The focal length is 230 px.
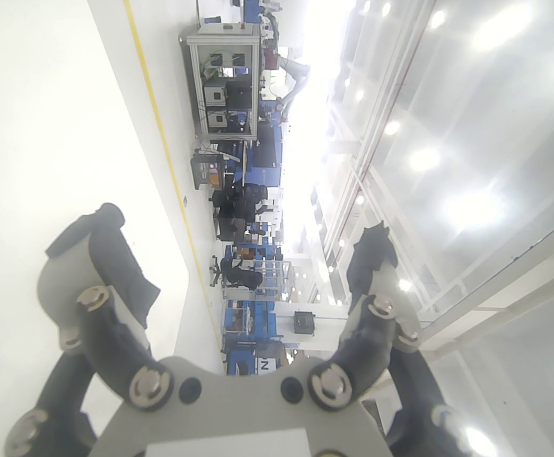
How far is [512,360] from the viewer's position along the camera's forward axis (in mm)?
4493

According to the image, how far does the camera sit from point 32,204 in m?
0.245

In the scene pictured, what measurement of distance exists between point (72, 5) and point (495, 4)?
6.221 meters

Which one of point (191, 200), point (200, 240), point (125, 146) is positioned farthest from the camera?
point (200, 240)

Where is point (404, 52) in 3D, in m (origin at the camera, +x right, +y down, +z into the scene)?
(2.847, -4.045, 5.738)

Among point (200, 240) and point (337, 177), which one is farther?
point (337, 177)

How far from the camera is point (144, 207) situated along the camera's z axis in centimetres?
53.2

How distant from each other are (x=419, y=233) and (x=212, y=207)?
4804mm

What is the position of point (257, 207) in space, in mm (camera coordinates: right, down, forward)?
(-531, -538, 5749)

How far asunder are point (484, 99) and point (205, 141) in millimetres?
4687

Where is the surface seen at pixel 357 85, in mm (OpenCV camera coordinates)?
(2169, -3999, 6828)

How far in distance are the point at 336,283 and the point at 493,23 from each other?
6.498 metres

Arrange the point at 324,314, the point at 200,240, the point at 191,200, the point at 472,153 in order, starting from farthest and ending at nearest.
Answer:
the point at 324,314 > the point at 472,153 > the point at 200,240 > the point at 191,200

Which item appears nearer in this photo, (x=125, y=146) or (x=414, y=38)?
(x=125, y=146)

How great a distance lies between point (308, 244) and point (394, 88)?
182.40 inches

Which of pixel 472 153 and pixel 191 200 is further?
pixel 472 153

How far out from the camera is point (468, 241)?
4.925 m

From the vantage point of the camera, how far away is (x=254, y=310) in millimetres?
6931

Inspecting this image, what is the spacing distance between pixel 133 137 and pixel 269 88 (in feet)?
13.710

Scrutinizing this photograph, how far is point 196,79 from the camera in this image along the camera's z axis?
274.0 centimetres

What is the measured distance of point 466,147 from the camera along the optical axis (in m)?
4.735

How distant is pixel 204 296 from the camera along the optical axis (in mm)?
4230

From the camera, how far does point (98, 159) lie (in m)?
0.360
